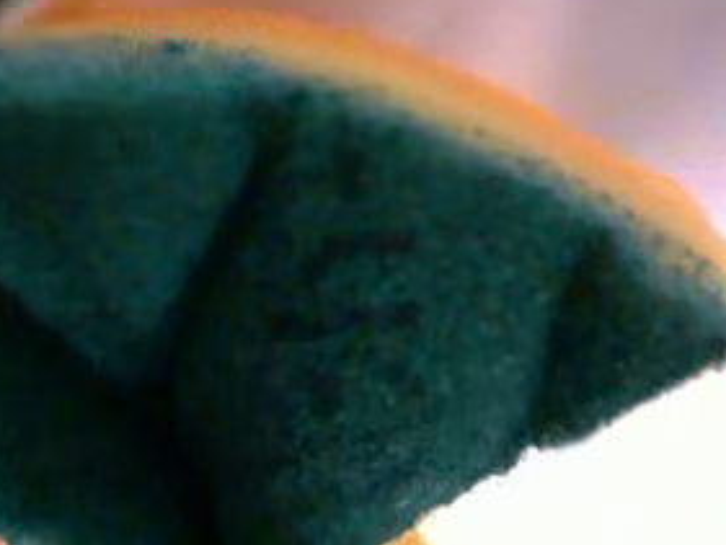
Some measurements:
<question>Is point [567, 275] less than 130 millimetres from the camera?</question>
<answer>Yes</answer>
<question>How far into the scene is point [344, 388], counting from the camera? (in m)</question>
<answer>0.070 metres</answer>
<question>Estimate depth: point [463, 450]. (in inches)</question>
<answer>2.9 inches</answer>
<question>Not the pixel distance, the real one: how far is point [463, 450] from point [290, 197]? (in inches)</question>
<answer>1.0 inches</answer>
